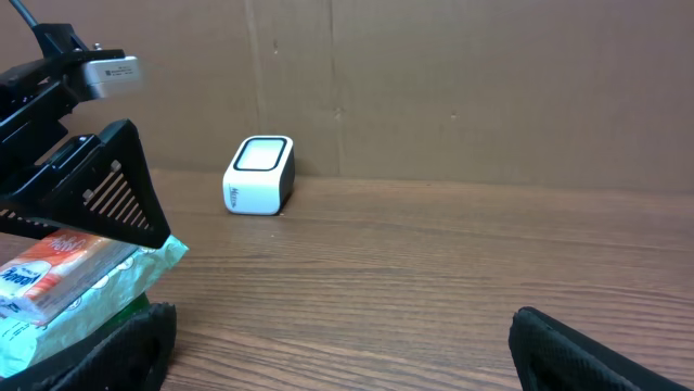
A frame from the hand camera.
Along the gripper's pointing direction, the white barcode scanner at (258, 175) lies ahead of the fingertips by 15.9 inches.
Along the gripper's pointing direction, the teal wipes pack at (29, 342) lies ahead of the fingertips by 2.8 inches.
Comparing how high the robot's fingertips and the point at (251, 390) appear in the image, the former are higher.
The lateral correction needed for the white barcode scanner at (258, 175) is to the left.
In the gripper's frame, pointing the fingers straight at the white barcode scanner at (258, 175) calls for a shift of 5.0 inches to the left and 4.6 inches down.
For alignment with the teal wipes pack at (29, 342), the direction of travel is left.
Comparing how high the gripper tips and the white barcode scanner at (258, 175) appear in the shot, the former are lower.
